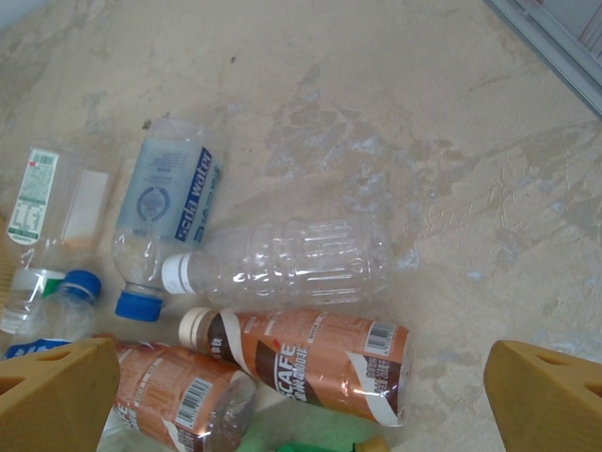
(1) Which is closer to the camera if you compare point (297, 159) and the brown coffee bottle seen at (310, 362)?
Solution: The brown coffee bottle seen at (310, 362) is nearer the lens.
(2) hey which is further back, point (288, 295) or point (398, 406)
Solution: Point (288, 295), by depth.
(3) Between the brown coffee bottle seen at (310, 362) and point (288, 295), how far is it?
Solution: About 4.5 centimeters, straight-line.
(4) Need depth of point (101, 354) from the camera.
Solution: 8.8 centimeters.
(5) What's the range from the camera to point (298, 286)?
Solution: It's about 23.7 centimeters away.
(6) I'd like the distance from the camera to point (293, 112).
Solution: I'd estimate 33.7 centimeters.
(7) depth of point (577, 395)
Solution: About 6.4 centimeters from the camera.
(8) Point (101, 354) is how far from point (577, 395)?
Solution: The distance is about 9.9 centimeters.
